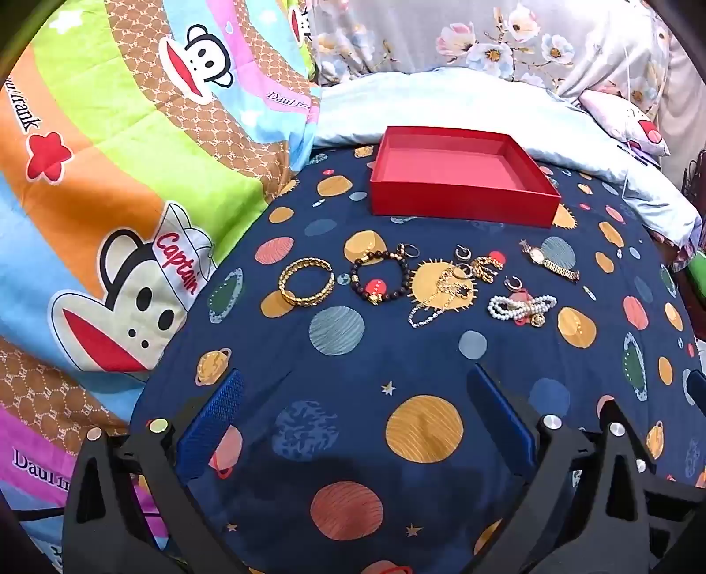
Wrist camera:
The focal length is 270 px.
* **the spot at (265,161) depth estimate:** 0.42 meters
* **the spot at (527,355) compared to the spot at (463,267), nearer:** The spot at (527,355)
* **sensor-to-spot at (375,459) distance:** 0.16 meters
